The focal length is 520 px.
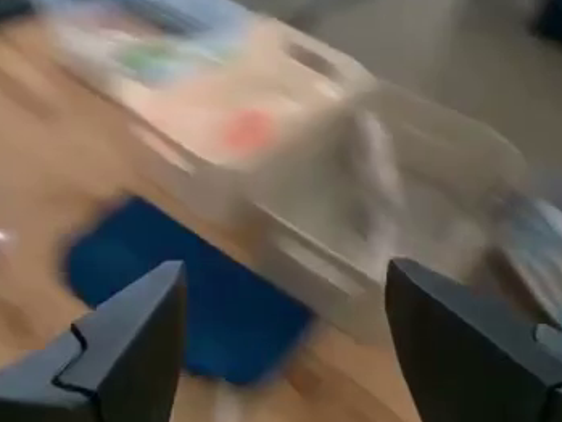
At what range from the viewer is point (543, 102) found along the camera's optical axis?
2.198 metres

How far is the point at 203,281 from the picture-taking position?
1.302ft

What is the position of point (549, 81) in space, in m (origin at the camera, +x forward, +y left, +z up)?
(2.307, -1.155, 0.560)

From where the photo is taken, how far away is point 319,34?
92.09 inches

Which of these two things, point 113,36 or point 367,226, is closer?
point 367,226

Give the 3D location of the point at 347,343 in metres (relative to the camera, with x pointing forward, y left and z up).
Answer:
(0.381, -0.046, -0.094)

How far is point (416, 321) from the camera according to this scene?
0.094 metres

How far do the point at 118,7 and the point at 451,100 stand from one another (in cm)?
174.4

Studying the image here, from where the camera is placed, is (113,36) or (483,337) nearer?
(483,337)

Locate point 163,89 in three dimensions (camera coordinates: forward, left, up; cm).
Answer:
(46.3, 10.6, 10.9)

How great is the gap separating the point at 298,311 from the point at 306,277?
0.034m

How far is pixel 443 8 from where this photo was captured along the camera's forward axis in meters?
2.636

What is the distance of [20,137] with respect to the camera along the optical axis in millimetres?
482

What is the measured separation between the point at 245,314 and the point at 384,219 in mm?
133

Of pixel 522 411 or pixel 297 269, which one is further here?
pixel 297 269

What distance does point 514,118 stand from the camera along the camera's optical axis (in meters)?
2.095

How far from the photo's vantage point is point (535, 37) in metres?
2.553

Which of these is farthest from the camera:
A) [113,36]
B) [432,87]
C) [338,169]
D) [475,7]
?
[475,7]

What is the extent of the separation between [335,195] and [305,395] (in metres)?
0.186

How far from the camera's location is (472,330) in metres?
0.076

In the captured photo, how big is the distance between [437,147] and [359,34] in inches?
81.20

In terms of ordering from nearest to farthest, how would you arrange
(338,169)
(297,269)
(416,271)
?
(416,271) < (297,269) < (338,169)

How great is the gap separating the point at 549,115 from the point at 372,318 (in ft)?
6.870
